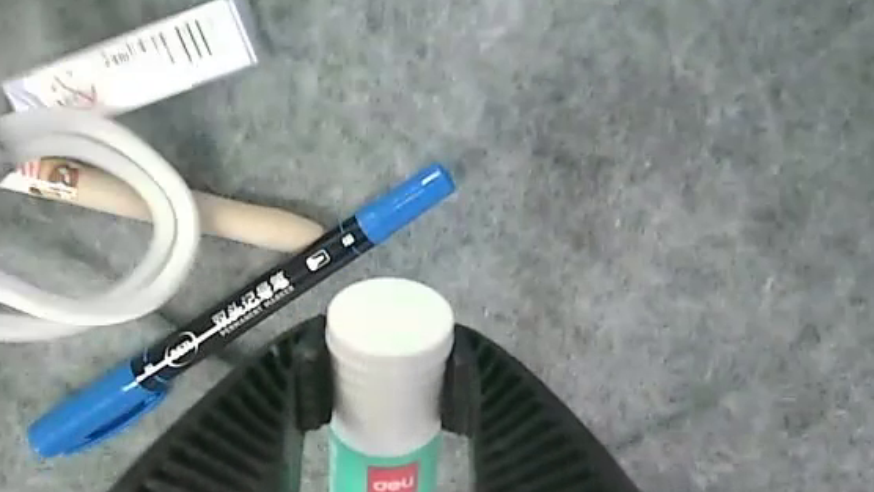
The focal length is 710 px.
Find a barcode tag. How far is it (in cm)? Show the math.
Pixel: (135, 58)
Edges: (29, 109), (253, 25)
Apparent size = sqrt((253 - 29)**2 + (109 - 25)**2) = 239 px
Actual size ~ 6.0 cm
Distance = focal length * actual size / apparent size = 710 * 6.0 / 239 = 17.8 cm
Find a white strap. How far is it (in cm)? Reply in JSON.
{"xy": [151, 249], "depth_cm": 19.0}
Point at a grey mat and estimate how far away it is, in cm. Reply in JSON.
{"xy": [672, 90], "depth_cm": 18.8}
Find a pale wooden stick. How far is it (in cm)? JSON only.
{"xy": [255, 225], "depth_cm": 19.4}
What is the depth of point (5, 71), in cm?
18.4
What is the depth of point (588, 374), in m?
0.212
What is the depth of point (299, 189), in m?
0.195
